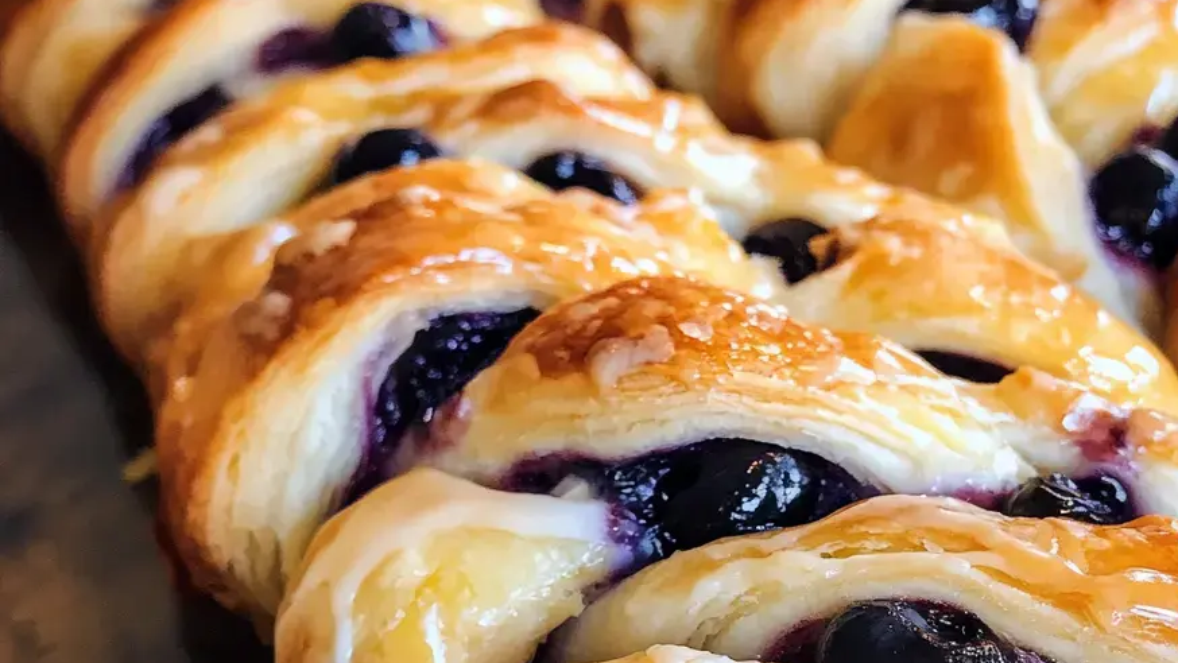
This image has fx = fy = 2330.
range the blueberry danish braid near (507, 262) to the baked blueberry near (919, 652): 2.2 inches
